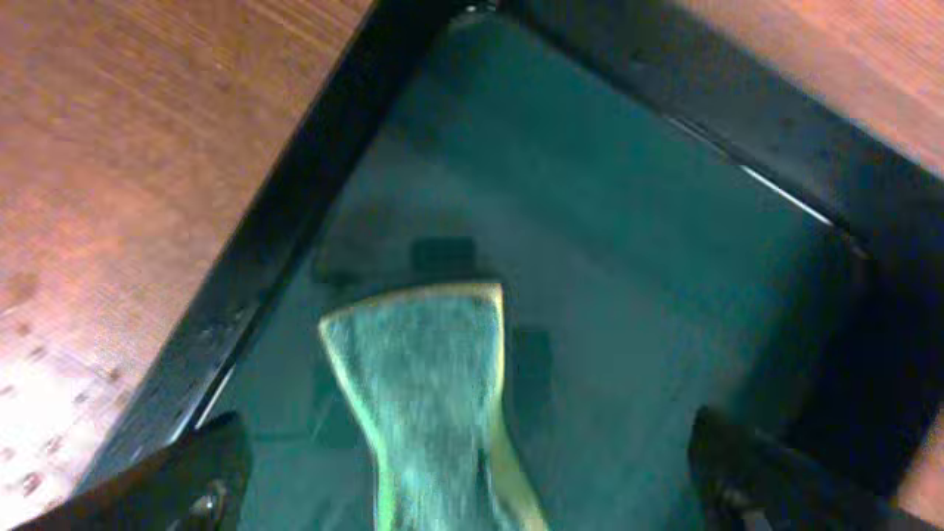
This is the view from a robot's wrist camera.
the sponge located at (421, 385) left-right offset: left 1.3 cm
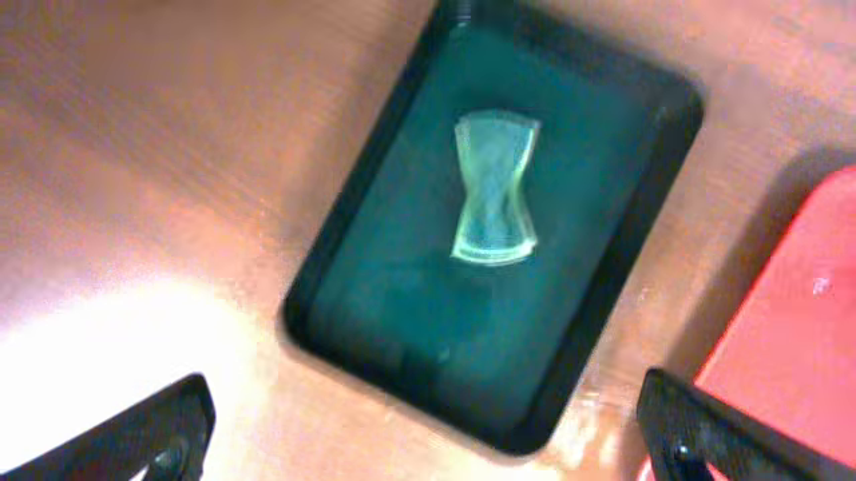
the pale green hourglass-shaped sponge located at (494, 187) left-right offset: right 4.3 cm
